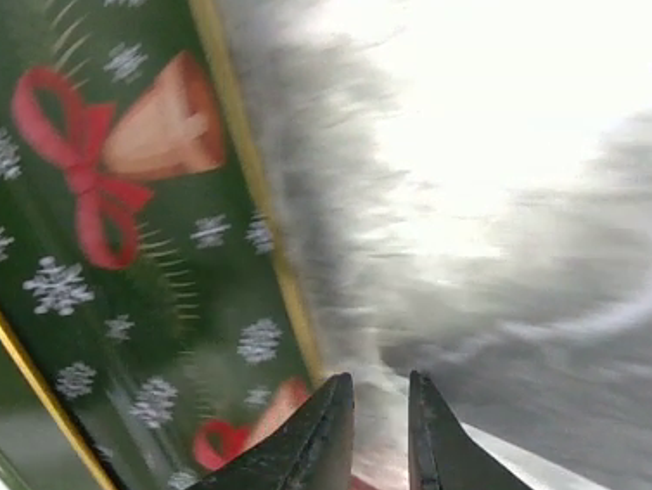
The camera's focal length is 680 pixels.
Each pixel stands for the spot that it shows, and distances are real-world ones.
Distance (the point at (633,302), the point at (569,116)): 2.8 cm
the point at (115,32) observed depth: 11.8 cm
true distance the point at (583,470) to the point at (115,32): 11.3 cm
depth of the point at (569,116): 8.4 cm
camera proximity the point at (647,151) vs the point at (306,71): the point at (647,151)
